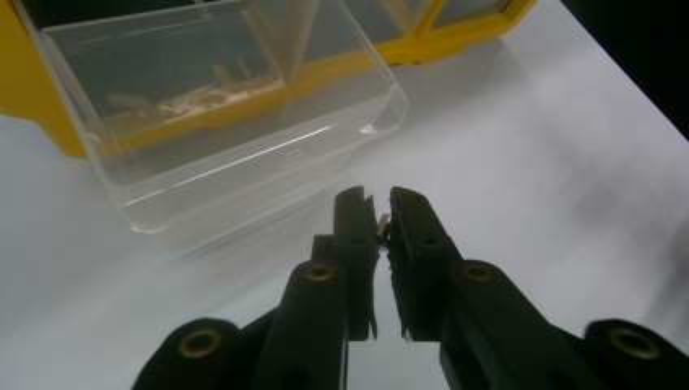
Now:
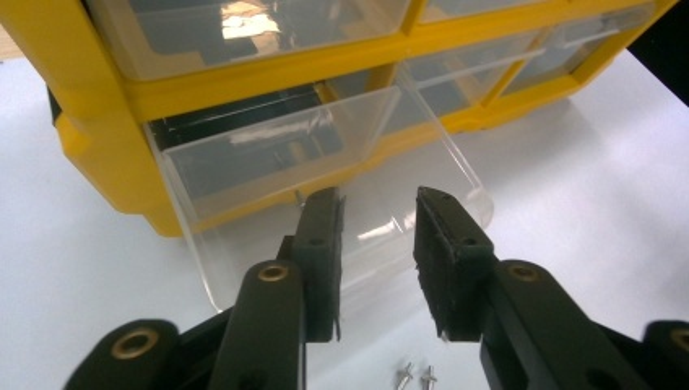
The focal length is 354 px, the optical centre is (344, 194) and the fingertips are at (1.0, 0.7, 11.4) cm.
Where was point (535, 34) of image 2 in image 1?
out of view
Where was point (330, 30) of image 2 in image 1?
out of view
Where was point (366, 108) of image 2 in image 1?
[291, 23]
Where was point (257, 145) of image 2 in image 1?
[165, 45]
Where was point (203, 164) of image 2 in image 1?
[100, 58]
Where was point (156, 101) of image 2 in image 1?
out of view
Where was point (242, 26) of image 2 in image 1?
out of view
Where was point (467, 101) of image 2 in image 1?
[400, 31]
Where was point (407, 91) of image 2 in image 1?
[330, 2]
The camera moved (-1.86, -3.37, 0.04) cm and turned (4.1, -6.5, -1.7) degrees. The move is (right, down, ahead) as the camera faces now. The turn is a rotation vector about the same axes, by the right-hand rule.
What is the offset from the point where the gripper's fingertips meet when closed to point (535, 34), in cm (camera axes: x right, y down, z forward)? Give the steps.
Match in image 1: out of view, so can't triangulate
Estimated depth ~ 21.3 cm
Right of the camera = (x - centre x) * depth / focal length = (535 - 344) * 21.3 / 354 = 11.5 cm
Down from the camera = (y - centre y) * depth / focal length = (34 - 194) * 21.3 / 354 = -9.6 cm
Offset = (right, down, depth) - fingertips = (11.5, -9.6, 21.3) - (1.0, 0.7, 11.4) = (10.5, -10.3, 9.9) cm
If I closed now, would that point be between the fingertips? no
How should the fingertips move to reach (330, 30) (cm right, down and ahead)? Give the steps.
Match in image 1: out of view, so can't triangulate
Estimated depth ~ 14.7 cm
Right of the camera = (x - centre x) * depth / focal length = (330 - 344) * 14.7 / 354 = -0.6 cm
Down from the camera = (y - centre y) * depth / focal length = (30 - 194) * 14.7 / 354 = -6.8 cm
Offset = (right, down, depth) - fingertips = (-0.6, -6.8, 14.7) - (1.0, 0.7, 11.4) = (-1.6, -7.5, 3.3) cm
If I closed now, would that point be between the fingertips? no
